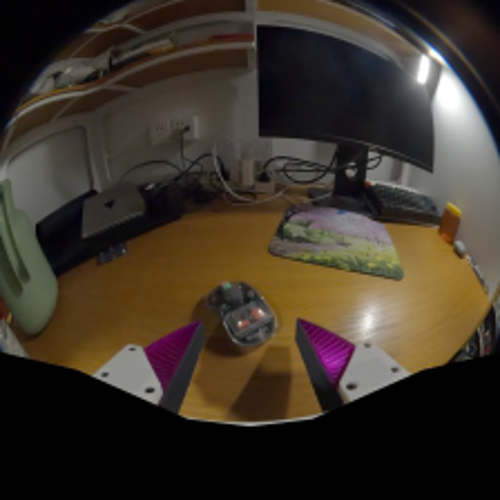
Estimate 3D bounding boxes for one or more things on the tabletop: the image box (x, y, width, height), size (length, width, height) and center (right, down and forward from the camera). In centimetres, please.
1. clear plastic container: [205, 281, 72, 67], [8.4, 5.4, 3.2], [-0.9, 7.4, 21.8] cm

